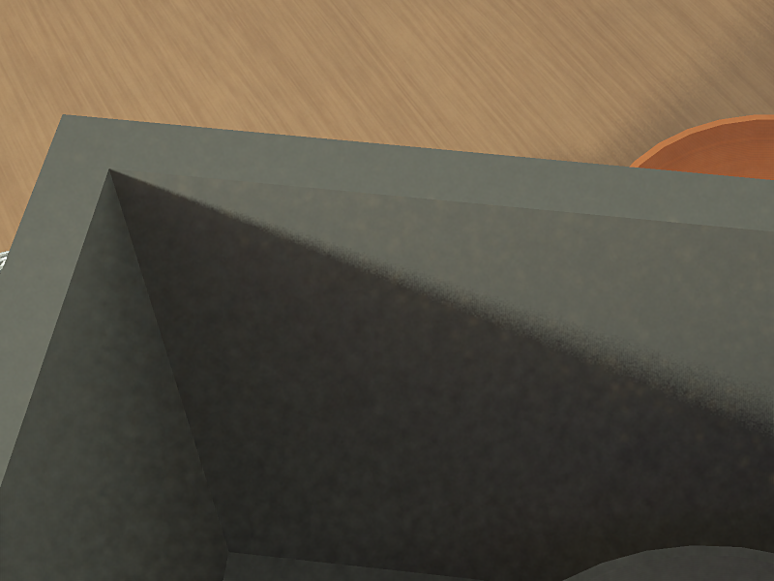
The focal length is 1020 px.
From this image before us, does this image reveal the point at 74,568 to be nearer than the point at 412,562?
Yes

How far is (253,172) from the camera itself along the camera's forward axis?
7.91 inches

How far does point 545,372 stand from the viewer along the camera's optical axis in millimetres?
248

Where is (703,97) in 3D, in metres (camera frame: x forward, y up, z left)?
(0.522, 0.099, -0.162)

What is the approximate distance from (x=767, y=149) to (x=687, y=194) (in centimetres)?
28.7

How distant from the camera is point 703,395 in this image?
24.9 cm

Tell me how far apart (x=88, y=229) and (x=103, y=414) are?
0.04 metres

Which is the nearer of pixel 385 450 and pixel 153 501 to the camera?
pixel 153 501

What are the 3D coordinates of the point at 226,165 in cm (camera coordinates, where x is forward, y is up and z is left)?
(20.2, 2.5, 3.2)

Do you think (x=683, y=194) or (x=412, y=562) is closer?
(x=683, y=194)

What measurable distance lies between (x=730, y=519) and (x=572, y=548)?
5.6 centimetres

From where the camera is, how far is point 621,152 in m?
0.50

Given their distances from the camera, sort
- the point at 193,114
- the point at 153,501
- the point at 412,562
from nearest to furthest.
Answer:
the point at 153,501 < the point at 412,562 < the point at 193,114

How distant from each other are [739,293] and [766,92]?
0.35m

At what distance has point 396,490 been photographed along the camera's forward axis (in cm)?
31.6

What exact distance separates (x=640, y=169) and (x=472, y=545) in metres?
0.18

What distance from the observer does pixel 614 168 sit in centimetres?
20.3

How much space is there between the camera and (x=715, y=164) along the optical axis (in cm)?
45.9

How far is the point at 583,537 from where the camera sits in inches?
13.08

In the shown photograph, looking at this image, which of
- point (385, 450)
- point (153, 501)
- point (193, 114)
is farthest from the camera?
point (193, 114)

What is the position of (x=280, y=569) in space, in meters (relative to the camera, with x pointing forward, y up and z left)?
(0.377, -0.103, 0.040)

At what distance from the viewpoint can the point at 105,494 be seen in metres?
0.22

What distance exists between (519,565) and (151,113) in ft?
0.95
